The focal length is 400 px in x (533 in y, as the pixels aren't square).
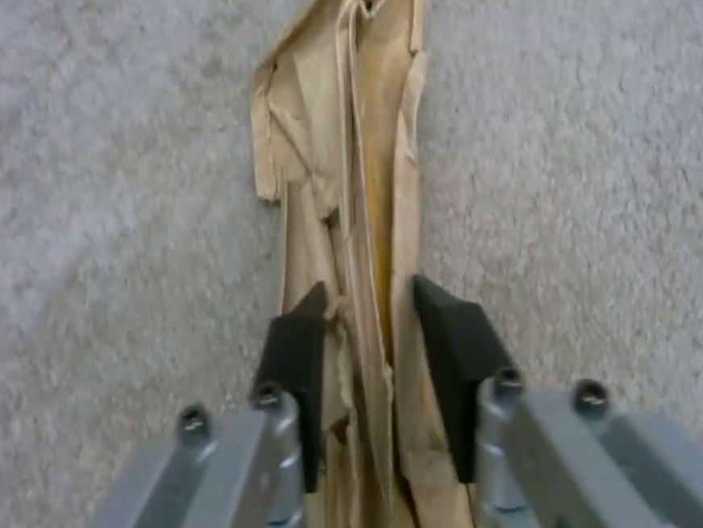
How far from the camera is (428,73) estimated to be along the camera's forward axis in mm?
175

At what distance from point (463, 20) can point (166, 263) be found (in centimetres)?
15.2

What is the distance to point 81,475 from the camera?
0.406ft

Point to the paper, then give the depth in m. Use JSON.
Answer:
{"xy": [359, 245], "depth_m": 0.135}

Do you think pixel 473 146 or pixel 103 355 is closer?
pixel 103 355

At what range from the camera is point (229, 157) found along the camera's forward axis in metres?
0.15

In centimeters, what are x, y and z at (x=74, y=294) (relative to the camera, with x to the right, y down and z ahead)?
(-9.7, 0.8, 13.6)

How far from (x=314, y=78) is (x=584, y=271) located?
121 mm

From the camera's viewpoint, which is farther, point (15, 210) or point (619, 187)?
point (619, 187)

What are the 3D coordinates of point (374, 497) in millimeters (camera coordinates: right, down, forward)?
(7, 57, 130)

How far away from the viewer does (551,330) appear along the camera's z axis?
6.08 inches

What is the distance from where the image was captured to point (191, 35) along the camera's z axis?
167 millimetres

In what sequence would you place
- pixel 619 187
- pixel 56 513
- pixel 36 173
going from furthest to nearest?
pixel 619 187 → pixel 36 173 → pixel 56 513

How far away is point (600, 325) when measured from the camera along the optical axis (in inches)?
6.19

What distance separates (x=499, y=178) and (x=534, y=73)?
0.154ft

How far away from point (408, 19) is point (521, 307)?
9.7 cm

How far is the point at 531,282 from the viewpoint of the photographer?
0.519ft

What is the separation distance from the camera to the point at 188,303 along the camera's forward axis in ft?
0.46
